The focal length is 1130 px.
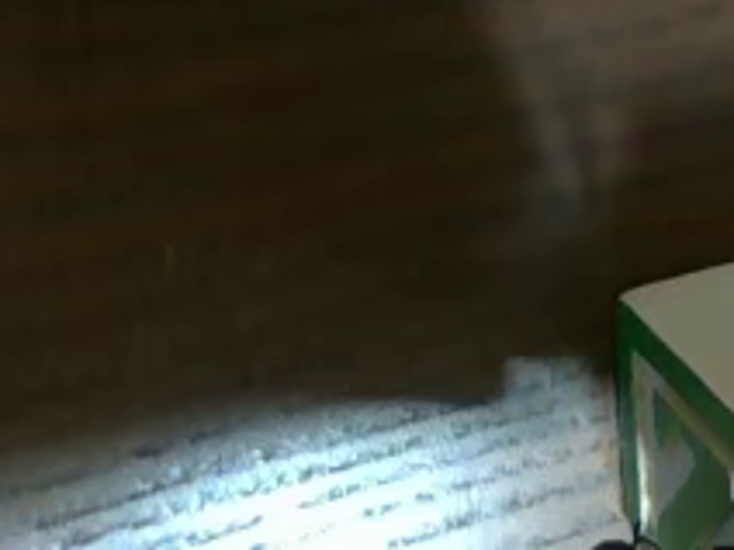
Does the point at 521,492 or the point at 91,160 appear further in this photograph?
the point at 521,492

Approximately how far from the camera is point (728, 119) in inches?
3.88

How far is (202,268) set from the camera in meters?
0.094

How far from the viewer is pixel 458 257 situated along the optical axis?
9.9cm

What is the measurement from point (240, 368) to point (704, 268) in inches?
1.69

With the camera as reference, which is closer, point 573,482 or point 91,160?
point 91,160

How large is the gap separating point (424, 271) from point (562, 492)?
0.096 feet

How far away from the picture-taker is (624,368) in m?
0.105

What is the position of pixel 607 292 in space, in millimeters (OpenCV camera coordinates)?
(22, 2, 104)

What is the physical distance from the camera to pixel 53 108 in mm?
87

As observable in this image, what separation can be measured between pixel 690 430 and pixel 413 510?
2.8cm

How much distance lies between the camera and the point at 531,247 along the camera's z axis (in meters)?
0.100

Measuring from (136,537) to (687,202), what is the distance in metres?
0.055

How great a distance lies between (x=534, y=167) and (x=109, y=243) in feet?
0.111

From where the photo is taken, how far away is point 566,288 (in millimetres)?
102

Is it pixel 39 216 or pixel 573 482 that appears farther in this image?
pixel 573 482

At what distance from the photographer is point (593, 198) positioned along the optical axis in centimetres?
9.9

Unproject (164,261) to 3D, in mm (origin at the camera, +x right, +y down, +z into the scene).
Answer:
(-15, -1, 93)

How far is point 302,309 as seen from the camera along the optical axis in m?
0.098

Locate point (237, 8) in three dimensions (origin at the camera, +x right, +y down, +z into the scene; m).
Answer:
(-0.009, -0.020, 0.086)
